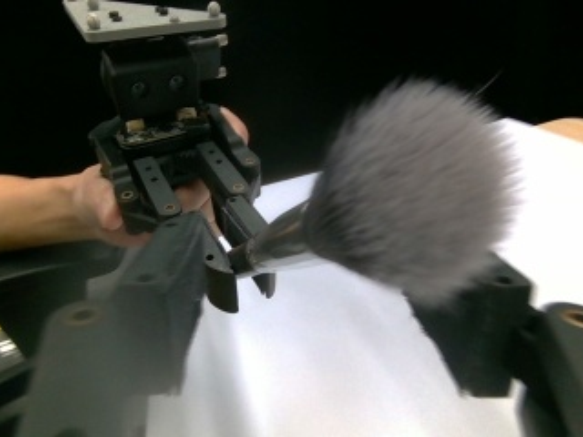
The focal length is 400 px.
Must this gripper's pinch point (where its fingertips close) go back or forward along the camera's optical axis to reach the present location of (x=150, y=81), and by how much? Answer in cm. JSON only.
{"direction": "forward", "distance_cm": 8.0}

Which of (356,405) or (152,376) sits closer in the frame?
(152,376)

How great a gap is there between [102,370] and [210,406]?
0.764 ft

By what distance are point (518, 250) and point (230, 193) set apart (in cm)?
27.7

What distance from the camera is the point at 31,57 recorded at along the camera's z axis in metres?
0.856

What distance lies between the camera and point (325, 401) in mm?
256

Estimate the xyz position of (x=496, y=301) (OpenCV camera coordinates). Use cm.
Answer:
(3.9, 1.6, 7.7)

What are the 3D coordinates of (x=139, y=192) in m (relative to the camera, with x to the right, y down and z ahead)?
(-0.073, -0.013, 0.185)

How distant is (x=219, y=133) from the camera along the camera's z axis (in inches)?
8.23

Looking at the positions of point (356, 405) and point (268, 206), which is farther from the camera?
point (268, 206)

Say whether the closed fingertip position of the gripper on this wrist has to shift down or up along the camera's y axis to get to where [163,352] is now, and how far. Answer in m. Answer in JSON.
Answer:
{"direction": "down", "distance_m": 0.019}

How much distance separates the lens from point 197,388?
0.278m

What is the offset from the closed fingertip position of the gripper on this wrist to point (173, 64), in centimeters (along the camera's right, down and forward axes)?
(-6.1, -8.3, 8.1)

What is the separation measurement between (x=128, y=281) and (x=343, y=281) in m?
0.288

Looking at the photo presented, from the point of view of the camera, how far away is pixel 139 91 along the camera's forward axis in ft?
0.637

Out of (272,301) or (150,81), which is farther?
(272,301)

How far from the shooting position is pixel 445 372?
26.0 centimetres

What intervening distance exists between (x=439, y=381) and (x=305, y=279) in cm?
13.8

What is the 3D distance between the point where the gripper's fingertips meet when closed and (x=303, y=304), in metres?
0.228

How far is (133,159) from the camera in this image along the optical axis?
19.7 cm

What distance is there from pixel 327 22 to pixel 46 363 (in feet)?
3.187

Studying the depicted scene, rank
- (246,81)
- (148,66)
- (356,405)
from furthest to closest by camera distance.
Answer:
1. (246,81)
2. (356,405)
3. (148,66)

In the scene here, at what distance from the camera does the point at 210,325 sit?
32.8 cm

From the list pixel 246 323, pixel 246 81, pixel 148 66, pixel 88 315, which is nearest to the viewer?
pixel 88 315

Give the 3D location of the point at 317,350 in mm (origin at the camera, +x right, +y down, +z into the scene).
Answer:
(19, 96, 290)

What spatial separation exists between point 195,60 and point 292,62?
0.770m

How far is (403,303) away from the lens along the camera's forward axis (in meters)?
0.314
